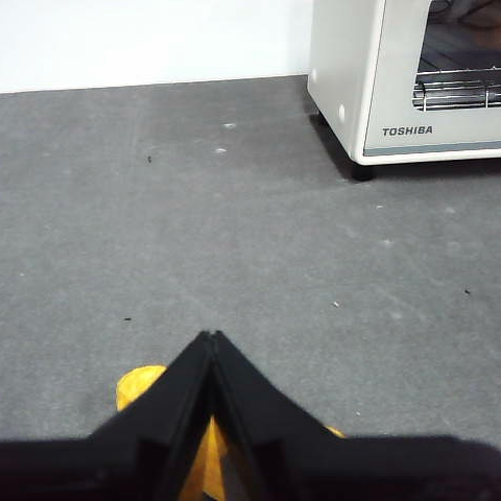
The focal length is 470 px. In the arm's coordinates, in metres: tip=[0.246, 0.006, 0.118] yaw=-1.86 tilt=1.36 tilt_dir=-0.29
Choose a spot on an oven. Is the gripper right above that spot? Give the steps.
Oven: pixel (422, 78)
Going straight down, the gripper lands: below the picture
Error right in the picture ≈ 0.163 m
Error up in the picture ≈ 0.288 m
Picture right, in the arm's axes = (cos(yaw), sin(yaw)) = (cos(-1.86), sin(-1.86)) = (-0.285, -0.958)
Picture up, in the arm's axes = (-sin(yaw), cos(yaw)) = (0.958, -0.285)
Move = error right * picture right + error up * picture up = 0.163 * (-0.285, -0.958) + 0.288 * (0.958, -0.285) = (0.229, -0.238) m
Goal = tip + move = (0.246, 0.006) + (0.229, -0.238) = (0.475, -0.232) m
Length of the move = sqrt(0.229^2 + (-0.238)^2) = 0.330 m
Lined up (within 0.02 m)? 0.330 >= 0.02, so no
